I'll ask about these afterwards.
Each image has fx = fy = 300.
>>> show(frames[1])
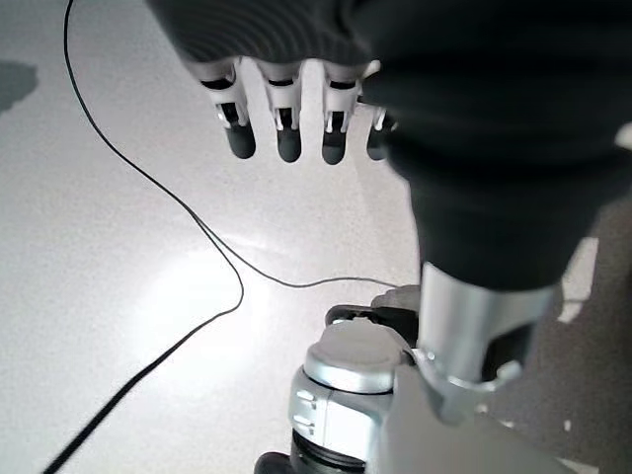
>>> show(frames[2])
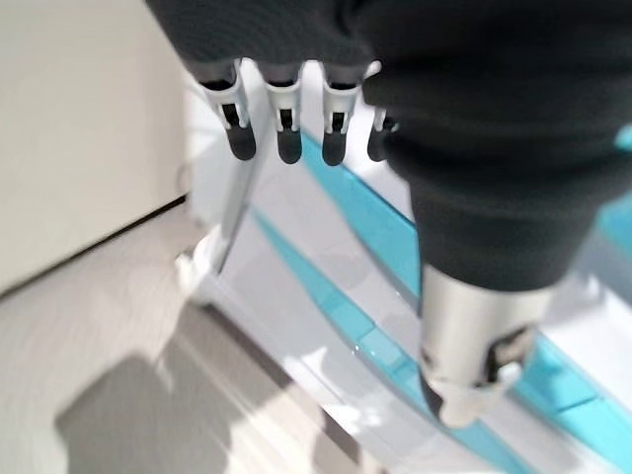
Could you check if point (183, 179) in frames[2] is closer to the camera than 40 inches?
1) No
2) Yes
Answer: 2
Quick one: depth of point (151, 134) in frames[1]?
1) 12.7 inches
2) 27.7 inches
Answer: 2
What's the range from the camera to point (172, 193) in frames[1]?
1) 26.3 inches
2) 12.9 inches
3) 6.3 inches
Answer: 1
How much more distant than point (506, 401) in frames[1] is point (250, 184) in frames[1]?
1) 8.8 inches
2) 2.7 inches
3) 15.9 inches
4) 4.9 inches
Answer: 4
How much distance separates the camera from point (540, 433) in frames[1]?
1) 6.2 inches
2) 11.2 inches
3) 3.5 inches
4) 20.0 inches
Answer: 4
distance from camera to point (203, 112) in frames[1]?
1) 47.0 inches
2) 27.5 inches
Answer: 2
